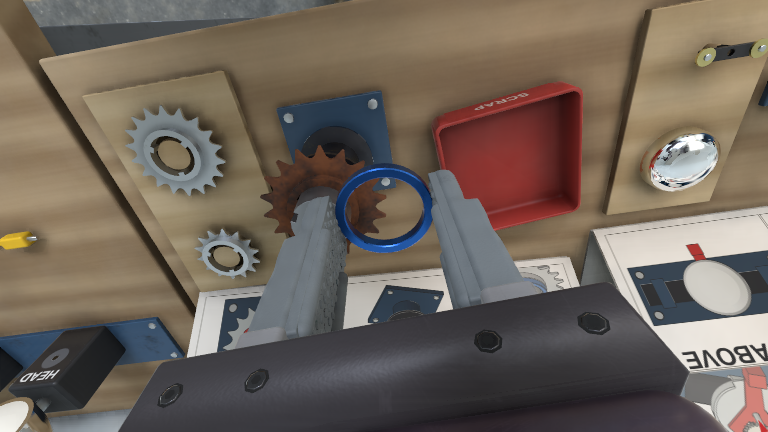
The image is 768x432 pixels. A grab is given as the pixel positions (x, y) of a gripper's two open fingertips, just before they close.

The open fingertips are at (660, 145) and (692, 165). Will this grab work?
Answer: No

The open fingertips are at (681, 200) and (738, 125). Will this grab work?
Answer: No

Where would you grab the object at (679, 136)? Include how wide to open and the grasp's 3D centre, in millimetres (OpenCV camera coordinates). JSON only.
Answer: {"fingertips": [[640, 194], [712, 117]], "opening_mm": 79, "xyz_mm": [261, -52, 300]}

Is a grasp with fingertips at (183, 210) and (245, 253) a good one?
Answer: No

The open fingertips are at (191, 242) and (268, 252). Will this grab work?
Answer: Yes

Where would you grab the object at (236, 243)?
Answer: [[192, 227], [270, 265]]

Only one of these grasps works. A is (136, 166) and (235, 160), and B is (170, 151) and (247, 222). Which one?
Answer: A

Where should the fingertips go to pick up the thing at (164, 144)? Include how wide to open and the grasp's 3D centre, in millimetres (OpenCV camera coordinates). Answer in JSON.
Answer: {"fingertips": [[136, 105], [219, 189]], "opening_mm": 90, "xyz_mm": [-176, -57, 289]}

